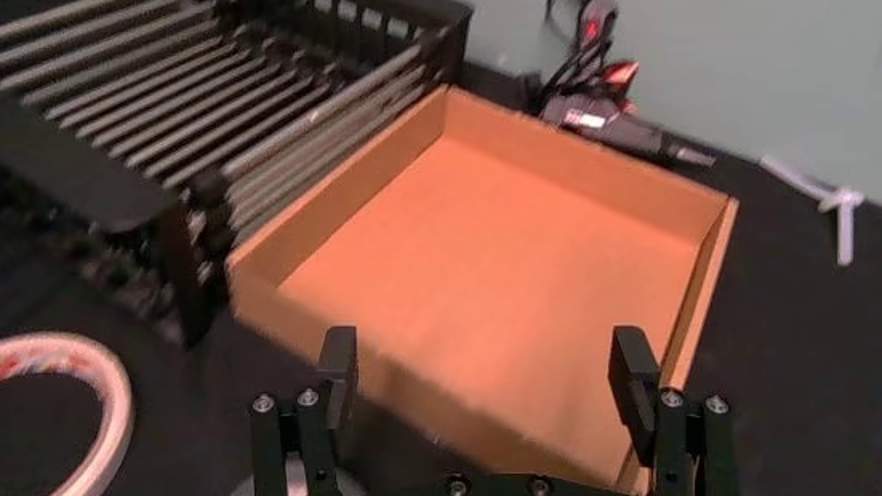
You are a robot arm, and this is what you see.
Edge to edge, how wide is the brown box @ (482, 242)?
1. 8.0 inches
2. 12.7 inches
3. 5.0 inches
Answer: 1
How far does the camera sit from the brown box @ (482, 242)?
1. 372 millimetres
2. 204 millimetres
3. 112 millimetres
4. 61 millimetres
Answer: 1
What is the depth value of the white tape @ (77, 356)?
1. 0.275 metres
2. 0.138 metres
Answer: 1
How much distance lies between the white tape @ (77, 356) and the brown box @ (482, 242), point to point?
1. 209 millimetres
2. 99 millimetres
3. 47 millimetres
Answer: 1
